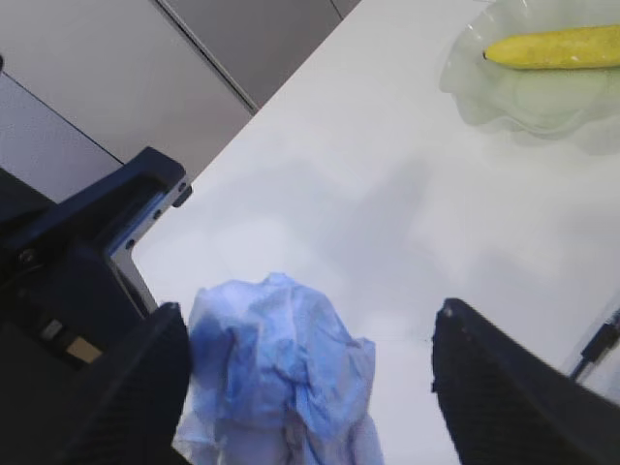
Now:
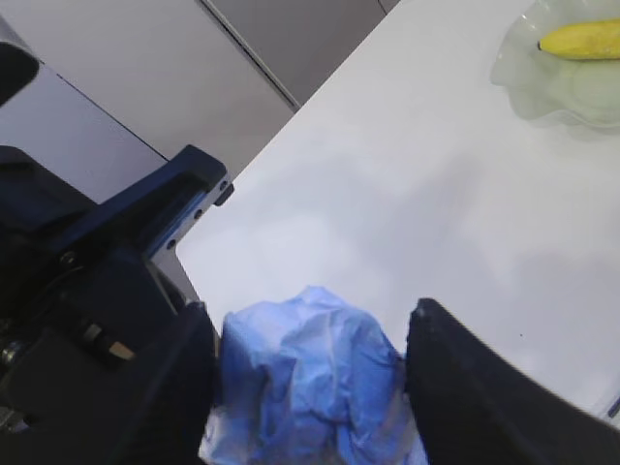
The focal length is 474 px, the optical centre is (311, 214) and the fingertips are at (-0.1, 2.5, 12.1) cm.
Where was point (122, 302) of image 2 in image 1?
[86, 300]
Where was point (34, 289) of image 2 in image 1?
out of view
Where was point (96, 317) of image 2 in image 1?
[56, 313]
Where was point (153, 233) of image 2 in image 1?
[112, 233]
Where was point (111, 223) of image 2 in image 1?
[71, 221]
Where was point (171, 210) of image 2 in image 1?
[130, 211]
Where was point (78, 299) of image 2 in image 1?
[38, 297]
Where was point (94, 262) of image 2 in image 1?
[53, 260]
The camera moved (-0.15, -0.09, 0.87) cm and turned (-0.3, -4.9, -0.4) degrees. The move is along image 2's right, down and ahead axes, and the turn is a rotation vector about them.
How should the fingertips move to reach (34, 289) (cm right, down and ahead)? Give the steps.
In image 1: out of view, so can't triangulate
Depth ~ 16.9 cm
Right of the camera = (x - centre x) * depth / focal length = (34 - 311) * 16.9 / 474 = -9.9 cm
Down from the camera = (y - centre y) * depth / focal length = (289 - 214) * 16.9 / 474 = 2.7 cm
Offset = (right, down, depth) - fingertips = (-9.9, 2.7, 16.9) - (-0.1, 2.5, 12.1) = (-9.8, 0.2, 4.8) cm
Would closing now pinch that exact spot? no
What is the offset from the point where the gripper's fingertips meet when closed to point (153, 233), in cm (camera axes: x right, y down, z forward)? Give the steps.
In image 1: (112, 233)
Lens distortion: small
With the camera's turn undone = (112, 233) rotated by (0.3, 4.9, 0.4) degrees = (158, 229)
Parallax in x = 158 - 153 = 5 px, too small to triangulate
Depth ~ 19.4 cm
Right of the camera = (x - centre x) * depth / focal length = (153 - 311) * 19.4 / 474 = -6.5 cm
Down from the camera = (y - centre y) * depth / focal length = (233 - 214) * 19.4 / 474 = 0.8 cm
Offset = (right, down, depth) - fingertips = (-6.5, 0.8, 19.4) - (-0.1, 2.5, 12.1) = (-6.4, -1.7, 7.3) cm
Would closing now pinch that exact spot? no
